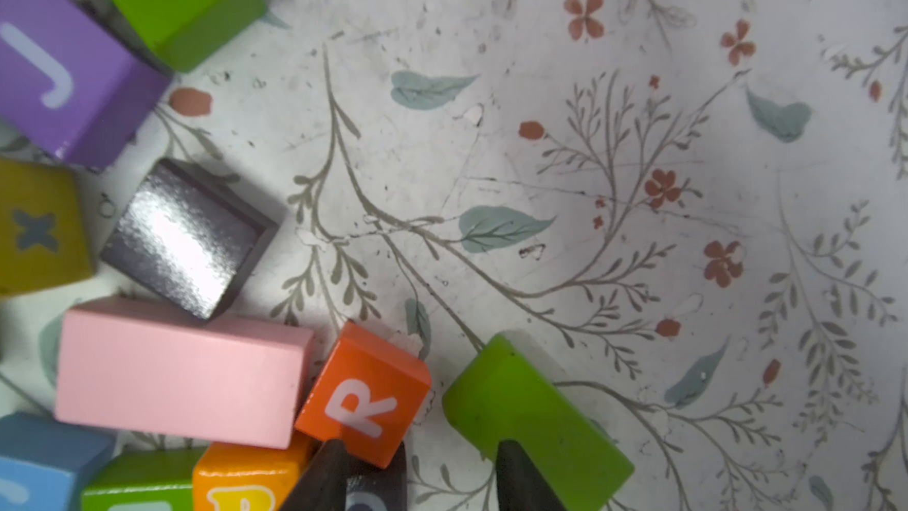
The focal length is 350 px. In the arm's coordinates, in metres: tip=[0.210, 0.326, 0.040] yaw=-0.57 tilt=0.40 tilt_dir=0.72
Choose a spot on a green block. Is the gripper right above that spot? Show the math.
Green block: at (139, 497)
Where the gripper would land: (414, 419)
Error right in the image ≈ -0.078 m
Error up in the image ≈ -0.010 m
Image right, in the arm's axes = (cos(yaw), sin(yaw)) = (cos(-0.57), sin(-0.57)) = (0.842, -0.540)
Image up, in the arm's axes = (-sin(yaw), cos(yaw)) = (0.540, 0.842)
Move = error right × image right + error up × image up = -0.078 × (0.842, -0.540) + (-0.010) × (0.540, 0.842) = (-0.071, 0.034) m
Goal = tip + move = (0.210, 0.326) + (-0.071, 0.034) = (0.139, 0.360) m
Distance to move = √((-0.071)² + 0.034²) = 0.079 m
Lined up (within 0.02 m)? 0.079 ≥ 0.02, so no
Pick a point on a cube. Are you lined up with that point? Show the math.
Cube: at (39, 62)
Where the gripper would land: (414, 419)
Error right in the image ≈ -0.090 m
Error up in the image ≈ 0.094 m
Image right, in the arm's axes = (cos(yaw), sin(yaw)) = (cos(-0.57), sin(-0.57)) = (0.842, -0.540)
Image up, in the arm's axes = (-sin(yaw), cos(yaw)) = (0.540, 0.842)
Move = error right × image right + error up × image up = -0.090 × (0.842, -0.540) + 0.094 × (0.540, 0.842) = (-0.025, 0.128) m
Goal = tip + move = (0.210, 0.326) + (-0.025, 0.128) = (0.185, 0.454) m
Distance to move = √((-0.025)² + 0.128²) = 0.130 m
Lined up (within 0.02 m)? 0.130 ≥ 0.02, so no
